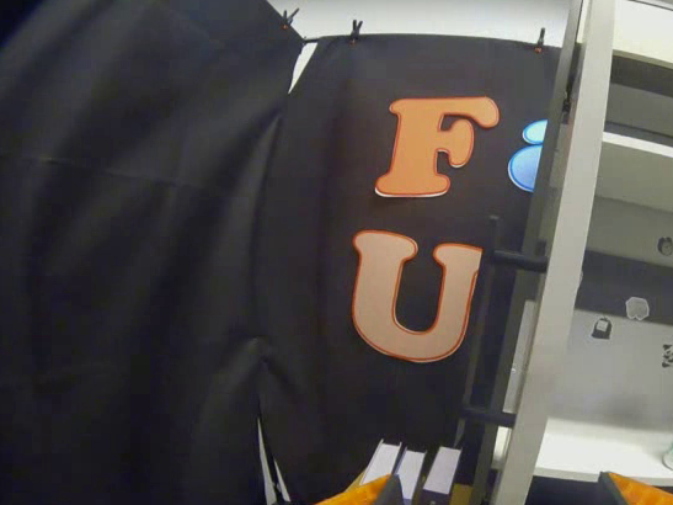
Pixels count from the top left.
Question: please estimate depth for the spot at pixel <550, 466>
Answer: About 34.7 cm

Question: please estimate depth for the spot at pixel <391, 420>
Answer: About 83.9 cm

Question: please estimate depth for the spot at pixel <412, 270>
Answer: About 86.6 cm

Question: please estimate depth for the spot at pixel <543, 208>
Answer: About 37.4 cm

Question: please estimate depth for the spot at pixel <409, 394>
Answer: About 82.7 cm

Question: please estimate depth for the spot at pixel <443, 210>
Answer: About 86.7 cm

